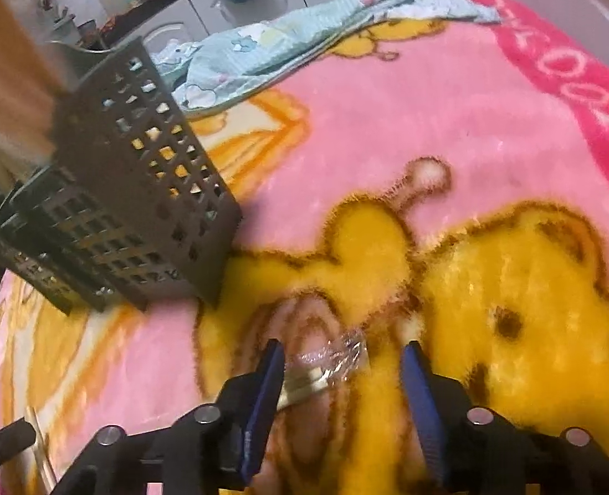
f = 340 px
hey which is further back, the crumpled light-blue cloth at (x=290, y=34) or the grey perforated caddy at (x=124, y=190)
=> The crumpled light-blue cloth.
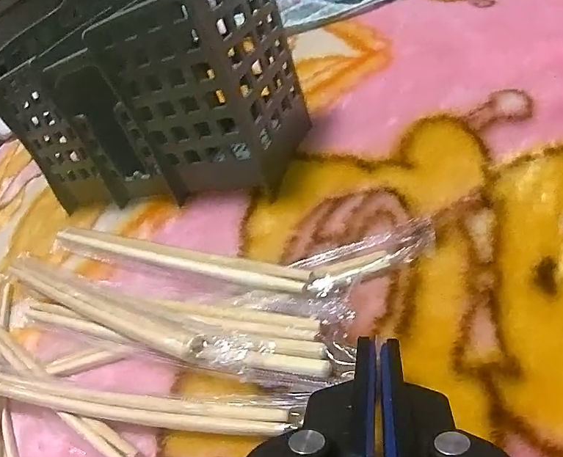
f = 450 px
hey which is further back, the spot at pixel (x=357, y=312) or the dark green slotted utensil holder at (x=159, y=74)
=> The dark green slotted utensil holder at (x=159, y=74).
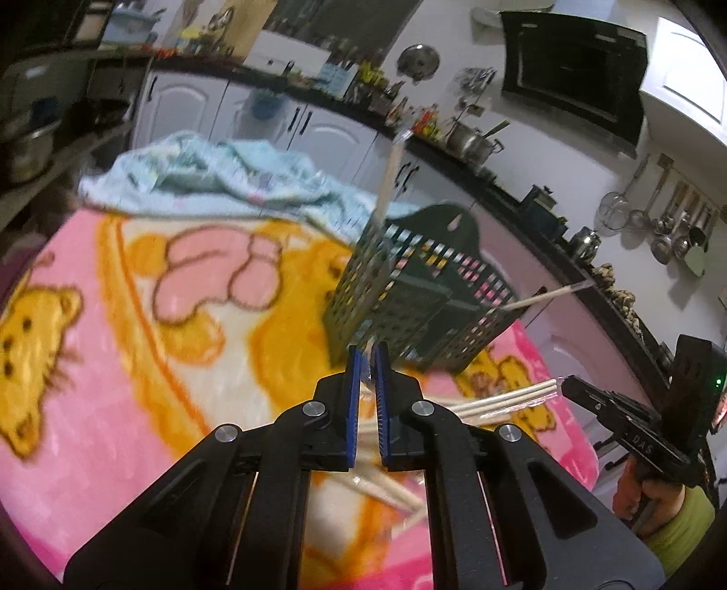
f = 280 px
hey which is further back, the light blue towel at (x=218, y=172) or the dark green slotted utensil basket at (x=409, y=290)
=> The light blue towel.
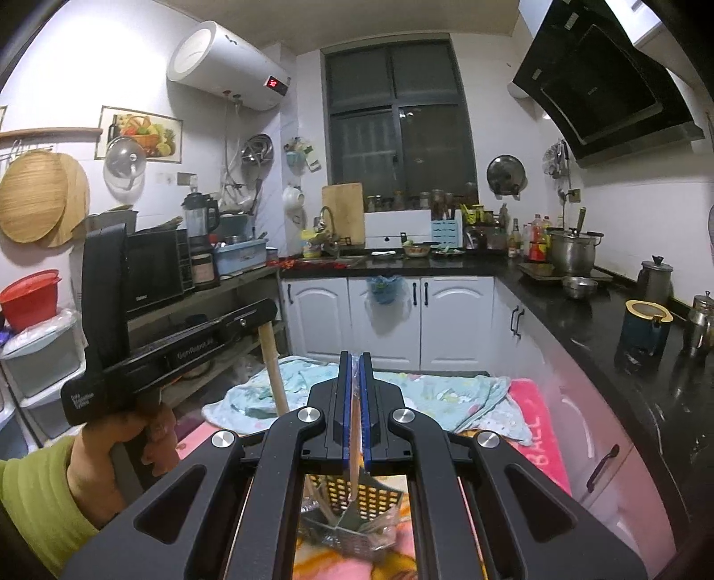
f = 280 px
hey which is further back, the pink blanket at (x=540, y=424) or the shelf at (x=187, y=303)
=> The shelf.
